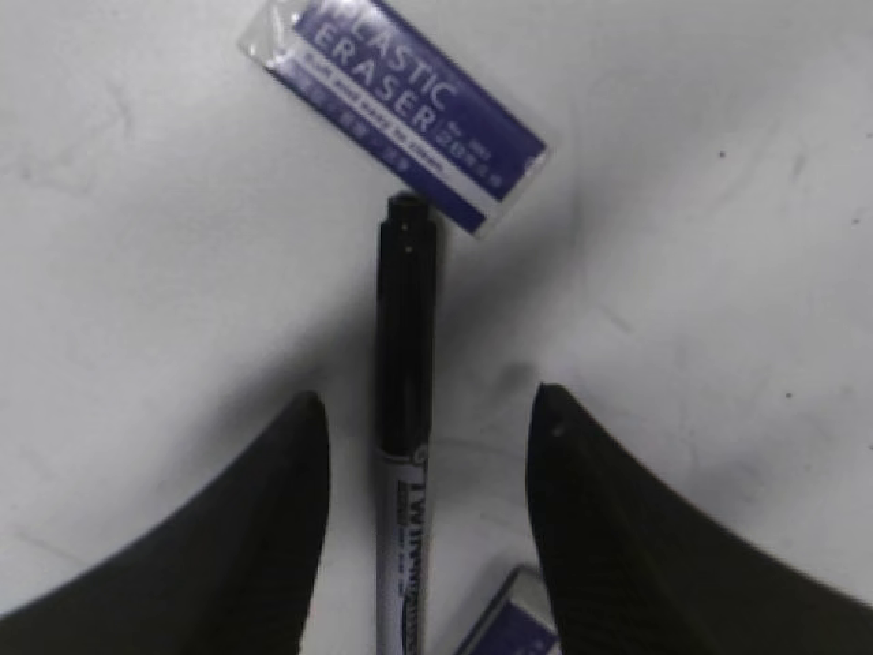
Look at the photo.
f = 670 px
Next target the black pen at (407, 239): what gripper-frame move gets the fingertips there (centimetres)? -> left: 0.4 / up: 3.5 / forward: 1.0
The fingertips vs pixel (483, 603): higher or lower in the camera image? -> higher
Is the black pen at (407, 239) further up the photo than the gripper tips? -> yes
